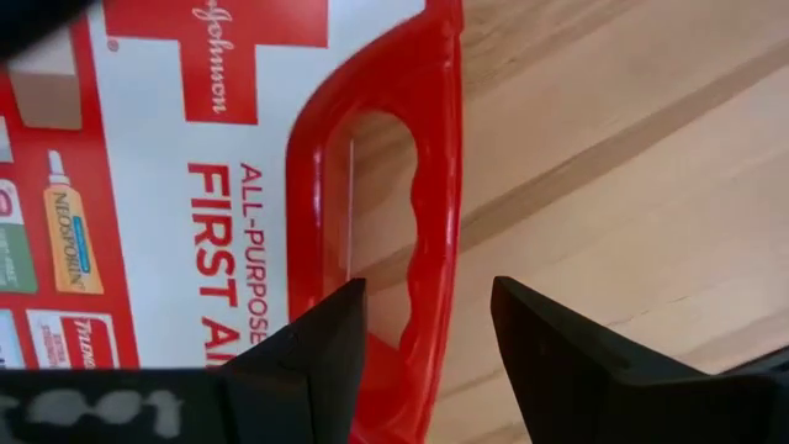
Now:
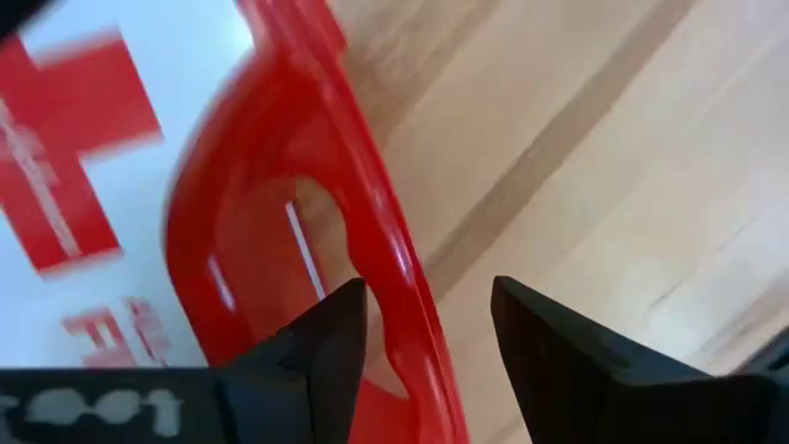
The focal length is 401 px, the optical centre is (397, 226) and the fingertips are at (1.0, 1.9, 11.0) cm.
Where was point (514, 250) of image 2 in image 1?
[523, 241]
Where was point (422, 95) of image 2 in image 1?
[491, 90]
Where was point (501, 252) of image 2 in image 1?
[511, 239]
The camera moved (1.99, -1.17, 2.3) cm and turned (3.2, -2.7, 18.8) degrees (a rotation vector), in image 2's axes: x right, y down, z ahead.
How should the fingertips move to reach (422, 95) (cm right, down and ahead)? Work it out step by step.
In image 1: (491, 90)
Lens distortion: small
Corrected for the turn = (491, 90) rotated by (-3.2, 2.7, -18.8) degrees = (464, 87)
Shift in x = 464 − 422 = 42 px
Pixels from centre = 464 − 397 = 67 px
Depth = (focal length × move right − pixels from centre × move ahead) / shift = (401 × 1.99 − 67 × 2.3) / 42 = (797.99 − 154.1) / 42 = 643.89 / 42 = 15.3 cm
Right of the camera = (x − centre x) × depth / focal length = (422 − 397) × 15.3 / 401 = 1.0 cm
Down from the camera = (y − centre y) × depth / focal length = (95 − 226) × 15.3 / 401 = -5.0 cm
Offset = (right, down, depth) − fingertips = (1.0, -5.0, 15.3) − (1.0, 1.9, 11.0) = (0.0, -6.9, 4.3) cm
Between the fingers? no
